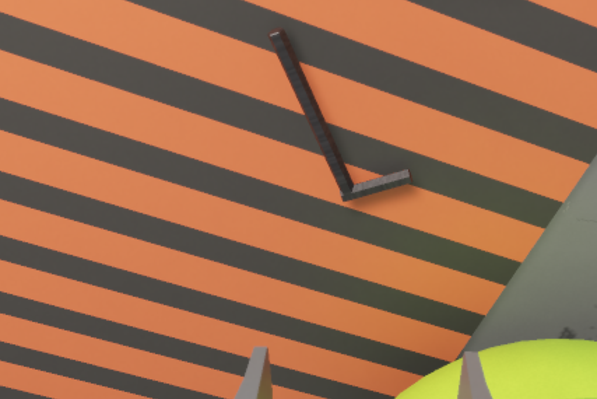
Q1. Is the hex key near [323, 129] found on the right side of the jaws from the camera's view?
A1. No.

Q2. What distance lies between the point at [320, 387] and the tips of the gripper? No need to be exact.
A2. 15cm.

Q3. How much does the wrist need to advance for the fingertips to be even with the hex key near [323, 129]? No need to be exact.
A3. 8cm.

